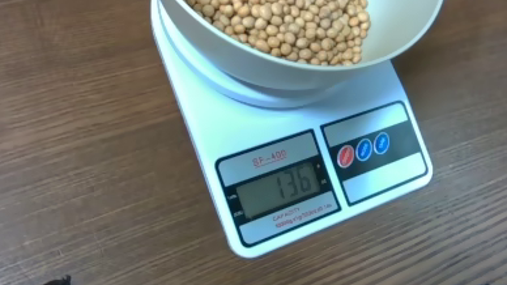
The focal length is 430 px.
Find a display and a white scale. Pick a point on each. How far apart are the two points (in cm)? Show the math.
Display: at (265, 194), depth ≈ 25.8 cm
White scale: at (312, 154), depth ≈ 27.1 cm
Offset across the image ≈ 3.8 cm
Depth offset = 27.1 − 25.8 = 1.3 cm
Distance = √(offset across the image² + depth offset²) = √(3.8² + 1.3²) = 4.0 cm
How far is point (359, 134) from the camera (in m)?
0.284
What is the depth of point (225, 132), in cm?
25.8
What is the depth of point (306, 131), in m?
0.272
